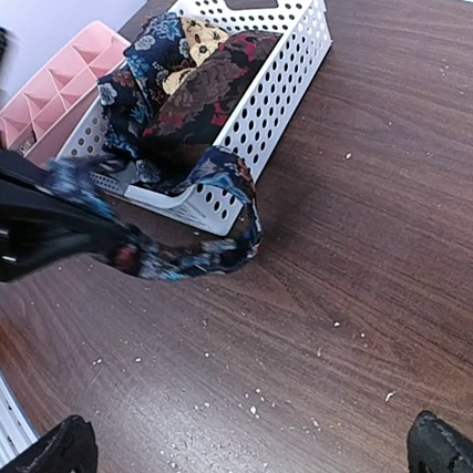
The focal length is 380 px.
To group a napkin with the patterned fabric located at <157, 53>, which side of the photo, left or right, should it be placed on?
left
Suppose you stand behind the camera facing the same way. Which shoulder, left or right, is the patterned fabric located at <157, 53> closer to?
left
